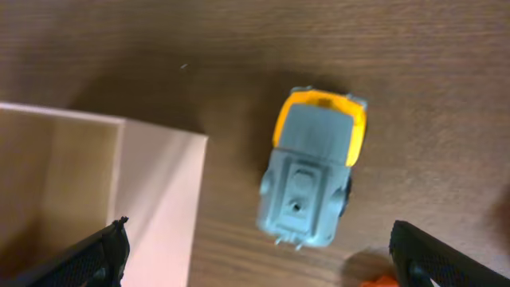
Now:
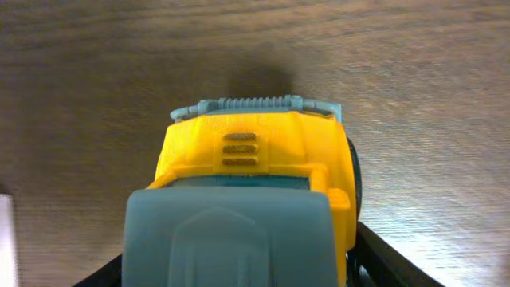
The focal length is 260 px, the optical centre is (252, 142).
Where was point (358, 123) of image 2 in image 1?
[402, 121]
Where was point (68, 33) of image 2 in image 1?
[253, 61]
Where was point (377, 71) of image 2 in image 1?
[415, 95]
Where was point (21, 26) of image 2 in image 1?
[231, 56]
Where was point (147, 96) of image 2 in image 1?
[288, 95]
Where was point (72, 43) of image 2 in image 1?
[254, 66]
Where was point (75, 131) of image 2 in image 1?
[247, 109]
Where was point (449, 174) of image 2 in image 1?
[454, 155]
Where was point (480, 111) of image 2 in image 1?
[476, 122]
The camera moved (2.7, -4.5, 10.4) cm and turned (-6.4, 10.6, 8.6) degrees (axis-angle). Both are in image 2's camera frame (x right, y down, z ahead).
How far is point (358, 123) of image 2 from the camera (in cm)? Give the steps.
In image 1: (402, 121)
Lens distortion: small
Corrected for the turn = (402, 121) rotated by (6.4, -10.6, -8.6) degrees = (339, 77)
Disparity in y = 77 - 123 = -46 px
Pixels from centre = 77 - 142 = -65 px
Depth = (focal length · move down - pixels from centre · move ahead) / disparity = (260 · (-4.5) - (-65) · 10.4) / (-46) = (-1170 - (-676)) / (-46) = -494 / (-46) = 10.7 cm
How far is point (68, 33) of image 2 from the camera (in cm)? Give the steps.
In image 1: (253, 61)
Lens distortion: small
Corrected for the turn = (253, 61) rotated by (6.4, -10.6, -8.6) degrees = (188, 30)
Disparity in x = 188 - 68 = 120 px
Pixels from centre = 188 - 252 = -64 px
Depth = (focal length · move right - pixels from centre · move ahead) / disparity = (260 · 2.7 - (-64) · 10.4) / 120 = (702 - (-665.6)) / 120 = 1367.6 / 120 = 11.4 cm
